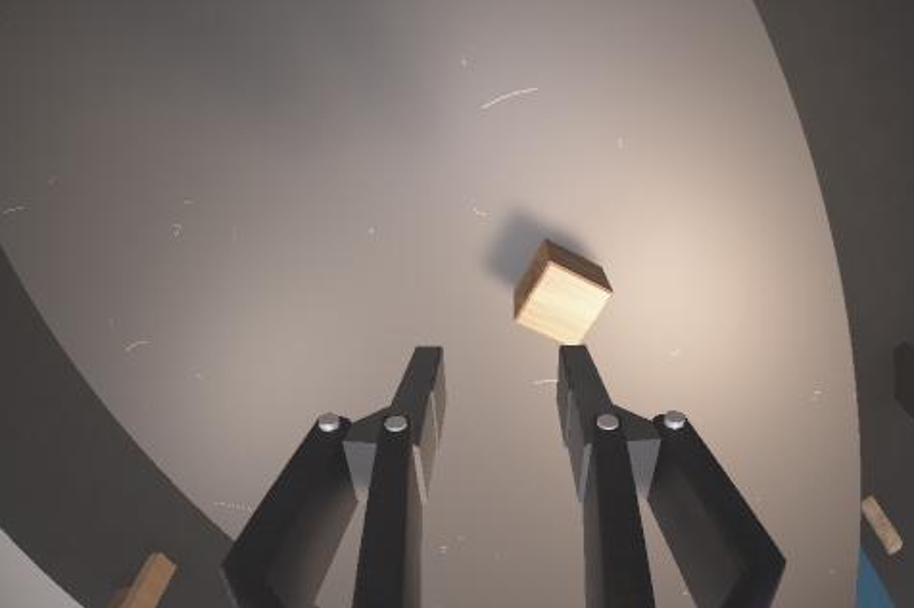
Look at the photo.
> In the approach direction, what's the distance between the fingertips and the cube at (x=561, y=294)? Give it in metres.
~0.077 m
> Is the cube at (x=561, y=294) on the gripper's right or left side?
right
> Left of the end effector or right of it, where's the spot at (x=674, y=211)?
right
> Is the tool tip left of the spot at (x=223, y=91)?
no
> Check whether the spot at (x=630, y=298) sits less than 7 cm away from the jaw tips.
no
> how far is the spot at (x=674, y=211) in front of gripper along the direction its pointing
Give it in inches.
~4.3 in
